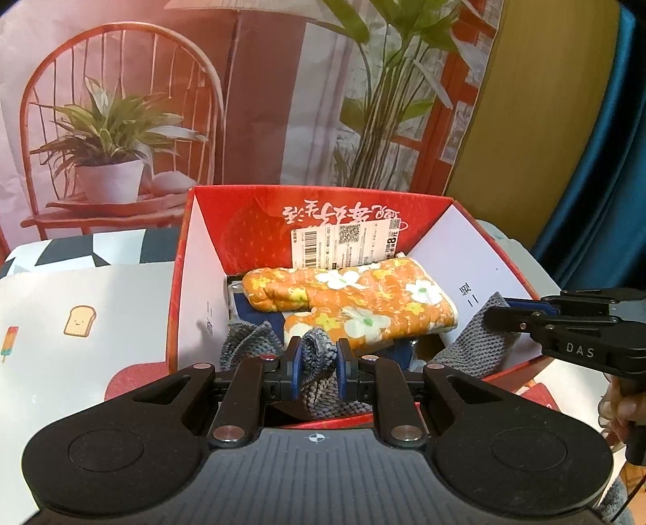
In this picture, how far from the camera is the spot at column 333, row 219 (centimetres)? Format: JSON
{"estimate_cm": 32.9}
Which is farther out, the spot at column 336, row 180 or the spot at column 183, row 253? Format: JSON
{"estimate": "spot at column 336, row 180"}
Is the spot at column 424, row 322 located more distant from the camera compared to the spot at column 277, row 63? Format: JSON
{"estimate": false}
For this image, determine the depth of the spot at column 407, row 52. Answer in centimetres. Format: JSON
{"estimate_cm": 44.4}
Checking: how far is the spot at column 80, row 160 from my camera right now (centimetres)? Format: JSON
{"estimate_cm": 41.6}
